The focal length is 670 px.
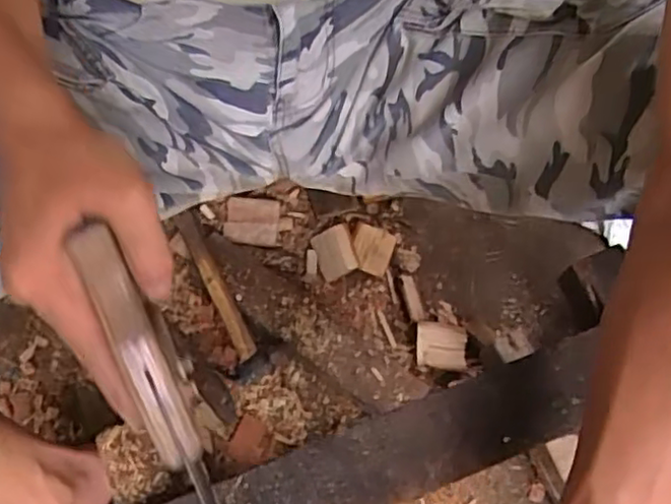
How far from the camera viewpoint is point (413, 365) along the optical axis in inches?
32.48

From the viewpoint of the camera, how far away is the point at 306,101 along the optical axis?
1.638 ft

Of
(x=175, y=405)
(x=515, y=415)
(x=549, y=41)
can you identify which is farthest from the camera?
(x=515, y=415)

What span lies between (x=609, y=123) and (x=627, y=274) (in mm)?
110

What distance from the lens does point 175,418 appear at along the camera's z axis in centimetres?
31.2

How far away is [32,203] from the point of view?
29.9 centimetres

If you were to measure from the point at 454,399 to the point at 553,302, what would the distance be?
456 millimetres

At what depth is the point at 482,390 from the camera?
46.7 centimetres

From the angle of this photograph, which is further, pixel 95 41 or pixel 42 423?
pixel 42 423

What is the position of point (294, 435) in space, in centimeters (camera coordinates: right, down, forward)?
(-4.8, 21.8, 80.0)

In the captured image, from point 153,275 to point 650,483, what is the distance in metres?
0.258

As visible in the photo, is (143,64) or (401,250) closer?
(143,64)

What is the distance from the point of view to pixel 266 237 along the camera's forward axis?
87.9 centimetres

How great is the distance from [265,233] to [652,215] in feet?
1.990

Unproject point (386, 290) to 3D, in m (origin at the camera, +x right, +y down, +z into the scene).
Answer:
(0.066, 0.050, 0.879)

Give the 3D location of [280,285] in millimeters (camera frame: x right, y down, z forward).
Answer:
(-67, 40, 819)

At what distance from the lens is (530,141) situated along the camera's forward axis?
0.452m

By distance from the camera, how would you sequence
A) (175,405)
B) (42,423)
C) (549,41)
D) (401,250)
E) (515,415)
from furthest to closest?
(401,250) → (42,423) → (515,415) → (549,41) → (175,405)

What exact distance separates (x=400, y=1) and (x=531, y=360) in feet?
0.895

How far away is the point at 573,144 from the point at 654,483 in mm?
209

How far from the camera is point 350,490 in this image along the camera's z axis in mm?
437

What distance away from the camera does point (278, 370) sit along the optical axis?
2.703 feet

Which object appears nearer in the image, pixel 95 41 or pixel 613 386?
pixel 613 386
